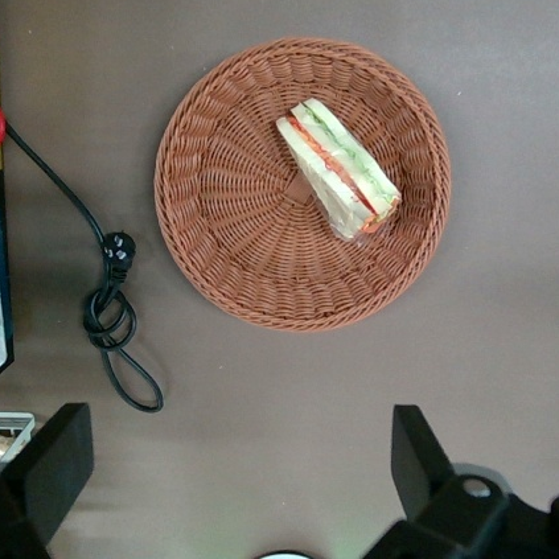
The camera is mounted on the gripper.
Width-wise, the basket comes in at 292 mm.
The basket has a depth from the camera of 563 mm.
From the viewpoint of this photo, the sandwich is 459 mm away.
